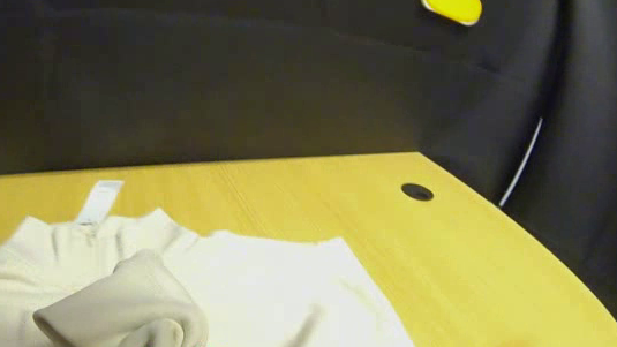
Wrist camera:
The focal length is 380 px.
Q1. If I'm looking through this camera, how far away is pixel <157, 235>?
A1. 33.6 cm

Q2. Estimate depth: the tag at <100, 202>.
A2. 37.4 cm

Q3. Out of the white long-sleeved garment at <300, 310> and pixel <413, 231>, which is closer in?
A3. the white long-sleeved garment at <300, 310>

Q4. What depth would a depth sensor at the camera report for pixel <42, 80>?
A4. 30.8 cm

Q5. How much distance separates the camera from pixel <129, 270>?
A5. 15.9 cm

